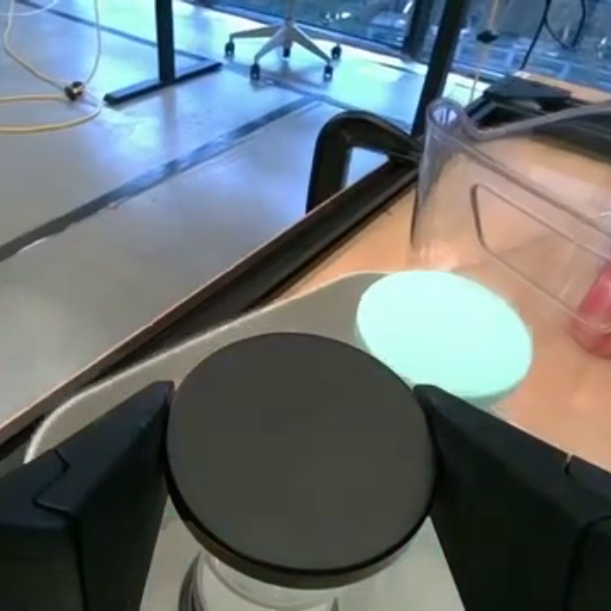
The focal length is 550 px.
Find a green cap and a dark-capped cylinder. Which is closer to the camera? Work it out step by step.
Green cap: at (443, 333), depth ≈ 13.7 cm
Dark-capped cylinder: at (297, 450), depth ≈ 8.8 cm
Compare the depths: 8.8 < 13.7
Answer: dark-capped cylinder
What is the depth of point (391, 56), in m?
3.15
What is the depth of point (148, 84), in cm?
263.8
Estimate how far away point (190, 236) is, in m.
1.77
